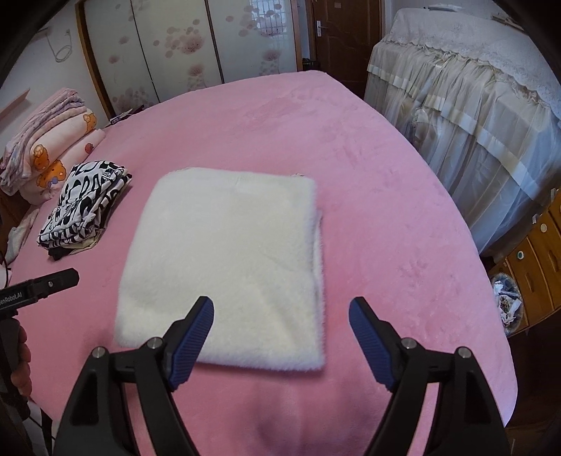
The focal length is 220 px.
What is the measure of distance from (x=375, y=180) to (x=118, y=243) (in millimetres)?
534

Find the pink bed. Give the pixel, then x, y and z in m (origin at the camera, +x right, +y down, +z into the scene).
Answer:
(351, 158), at (0.146, -0.171, 0.404)

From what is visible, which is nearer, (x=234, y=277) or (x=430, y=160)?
(x=234, y=277)

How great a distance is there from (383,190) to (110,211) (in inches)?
25.32

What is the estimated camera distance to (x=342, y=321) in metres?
0.23

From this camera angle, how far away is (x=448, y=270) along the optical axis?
0.24 metres

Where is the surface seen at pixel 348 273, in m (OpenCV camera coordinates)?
(0.088, 0.042, 0.268)

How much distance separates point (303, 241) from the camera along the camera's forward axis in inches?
10.52

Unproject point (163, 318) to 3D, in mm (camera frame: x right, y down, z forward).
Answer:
(-134, 89, 208)

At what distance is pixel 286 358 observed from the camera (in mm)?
187

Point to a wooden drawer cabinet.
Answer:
(534, 261)

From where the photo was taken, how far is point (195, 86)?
1.54 m

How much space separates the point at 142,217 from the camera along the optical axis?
28.8 centimetres

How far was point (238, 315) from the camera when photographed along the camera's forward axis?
21.4 cm

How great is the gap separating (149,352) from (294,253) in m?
0.21

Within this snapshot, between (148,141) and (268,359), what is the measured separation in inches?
34.25

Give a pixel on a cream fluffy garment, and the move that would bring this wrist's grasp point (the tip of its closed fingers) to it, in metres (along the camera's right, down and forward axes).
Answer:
[224,267], offset (-0.066, -0.006, 0.115)

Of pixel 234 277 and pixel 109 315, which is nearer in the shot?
pixel 234 277

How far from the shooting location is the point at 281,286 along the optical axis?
0.23 metres

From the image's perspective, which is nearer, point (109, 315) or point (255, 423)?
point (255, 423)
